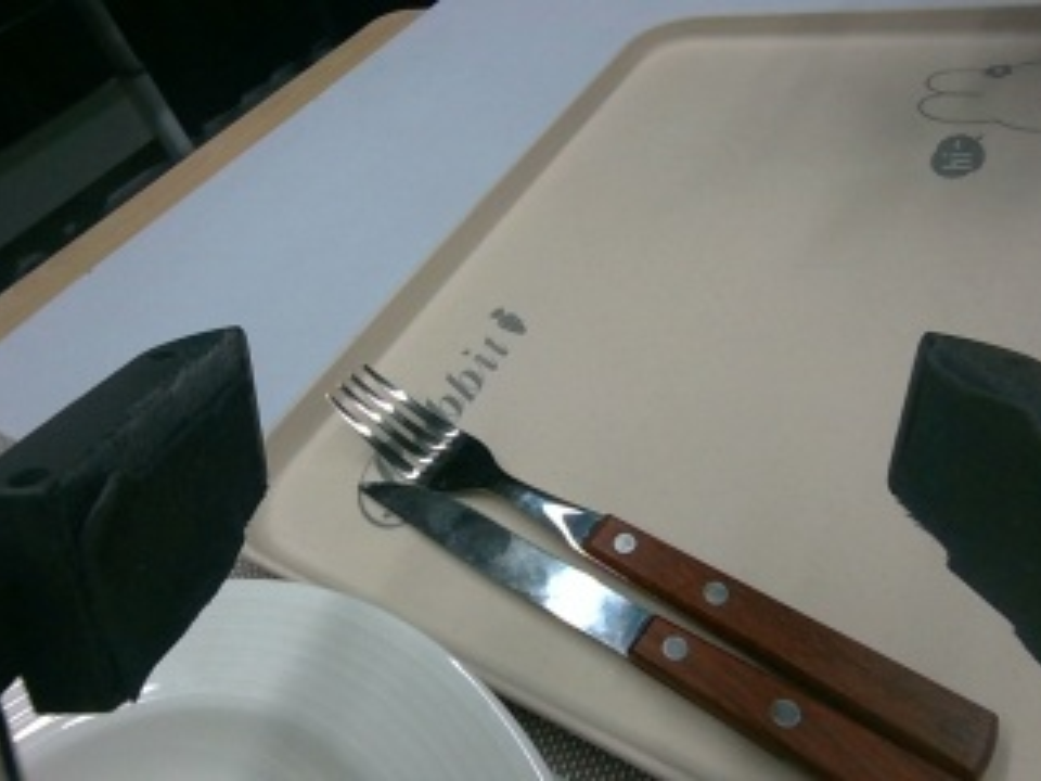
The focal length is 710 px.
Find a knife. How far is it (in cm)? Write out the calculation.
Pixel: (766, 707)
Opposite edges: (637, 666), (662, 620)
Apparent size = sqrt((662 - 637)^2 + (666 - 620)^2) = 52 px
Real size: about 1.2 cm
Depth = focal length * real size / apparent size = 710 * 1.2 / 52 = 16.4 cm
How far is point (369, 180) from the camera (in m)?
0.396
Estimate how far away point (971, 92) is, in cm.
31.4
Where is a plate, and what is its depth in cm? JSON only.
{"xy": [304, 691], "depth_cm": 16.2}
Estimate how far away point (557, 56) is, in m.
0.453
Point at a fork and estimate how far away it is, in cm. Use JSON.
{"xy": [905, 707], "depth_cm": 14.8}
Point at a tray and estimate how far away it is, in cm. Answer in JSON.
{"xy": [814, 187], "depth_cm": 29.4}
